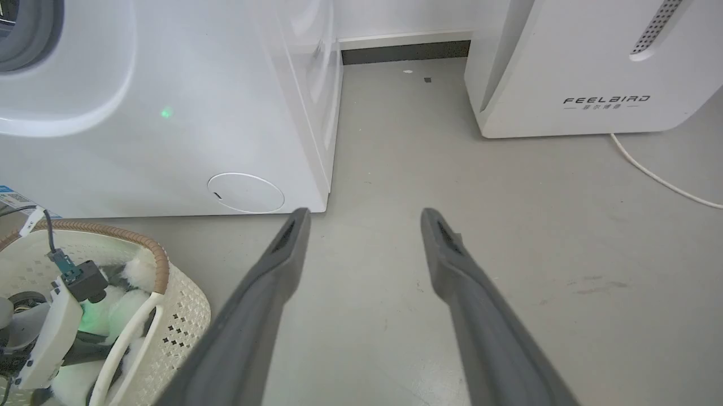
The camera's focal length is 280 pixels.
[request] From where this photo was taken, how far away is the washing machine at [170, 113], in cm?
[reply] about 30.4 cm
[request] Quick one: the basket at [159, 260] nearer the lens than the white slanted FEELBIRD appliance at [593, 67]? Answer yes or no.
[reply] yes
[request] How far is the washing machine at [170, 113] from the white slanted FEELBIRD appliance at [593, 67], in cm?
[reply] about 58.5 cm
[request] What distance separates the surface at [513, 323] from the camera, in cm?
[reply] about 6.6 cm
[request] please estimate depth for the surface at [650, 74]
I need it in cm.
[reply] about 41.0 cm
